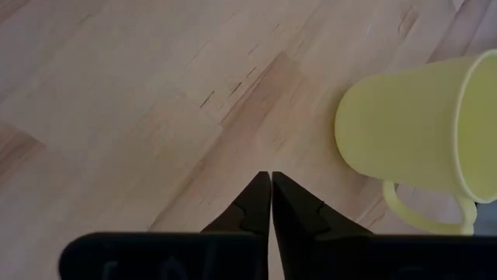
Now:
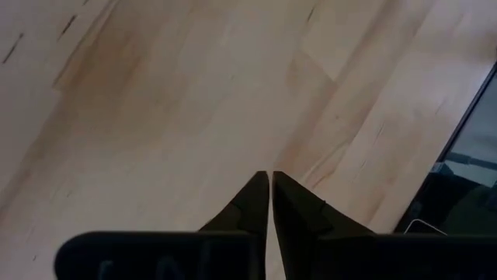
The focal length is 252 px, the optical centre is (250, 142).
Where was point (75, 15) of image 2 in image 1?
[242, 82]
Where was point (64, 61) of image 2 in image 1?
[230, 108]
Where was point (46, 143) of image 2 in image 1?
[208, 161]
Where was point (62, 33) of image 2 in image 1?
[233, 91]
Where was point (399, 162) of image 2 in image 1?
[433, 215]
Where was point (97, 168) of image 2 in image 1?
[231, 184]
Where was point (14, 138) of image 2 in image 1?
[193, 154]
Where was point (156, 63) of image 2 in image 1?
[277, 115]
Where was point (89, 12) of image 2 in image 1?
[249, 81]
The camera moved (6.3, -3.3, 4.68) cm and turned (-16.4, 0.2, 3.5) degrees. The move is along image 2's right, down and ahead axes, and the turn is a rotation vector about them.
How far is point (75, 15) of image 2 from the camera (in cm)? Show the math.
In image 1: (242, 82)
Lens distortion: small
Corrected for the turn = (242, 82) rotated by (16.4, -0.2, -3.5) degrees = (234, -1)
Shift in x = 234 - 75 = 159 px
Pixels from centre = 234 - 250 = -16 px
Depth = (focal length * move right - pixels from centre * move ahead) / shift = (252 * 6.3 - (-16) * 4.68) / 159 = (1587.6 - (-74.88)) / 159 = 1662.48 / 159 = 10.5 cm
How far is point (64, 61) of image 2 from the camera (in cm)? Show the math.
In image 1: (230, 108)
Lens distortion: small
Corrected for the turn = (230, 108) rotated by (16.4, -0.2, -3.5) degrees = (223, 31)
Shift in x = 223 - 64 = 159 px
Pixels from centre = 223 - 250 = -27 px
Depth = (focal length * move right - pixels from centre * move ahead) / shift = (252 * 6.3 - (-27) * 4.68) / 159 = (1587.6 - (-126.36)) / 159 = 1713.96 / 159 = 10.8 cm
